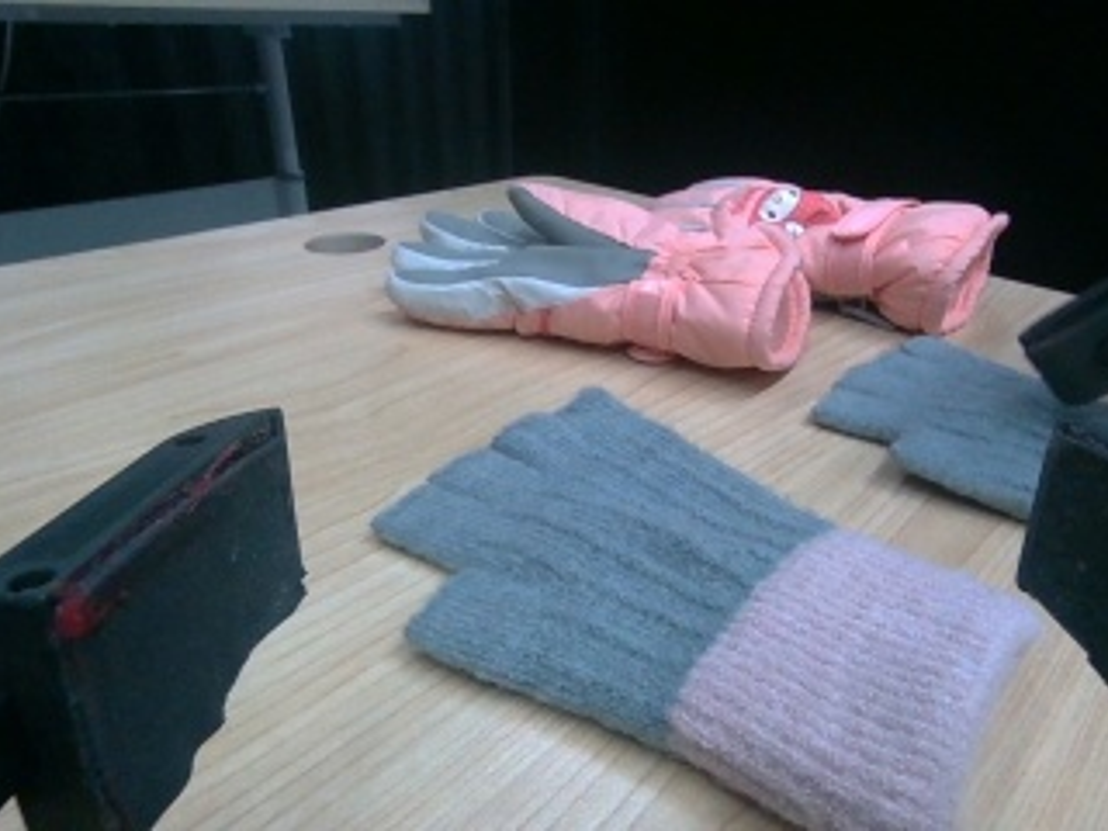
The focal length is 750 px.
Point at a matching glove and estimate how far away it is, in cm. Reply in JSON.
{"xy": [964, 417], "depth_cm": 26.6}
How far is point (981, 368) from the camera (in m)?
0.306
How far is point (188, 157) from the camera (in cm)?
112.6
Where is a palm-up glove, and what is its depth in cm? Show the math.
Position in the image: (656, 597)
Edges: (426, 483), (978, 734)
Apparent span = √((978 - 426)² + (734 - 483)²) = 606 px
Physical span ≈ 15.4 cm
Depth = focal length × physical span / apparent span = 750 × 15.4 / 606 = 19.1 cm
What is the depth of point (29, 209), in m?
1.046
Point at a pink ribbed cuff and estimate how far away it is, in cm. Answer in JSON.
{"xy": [839, 690], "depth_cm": 14.7}
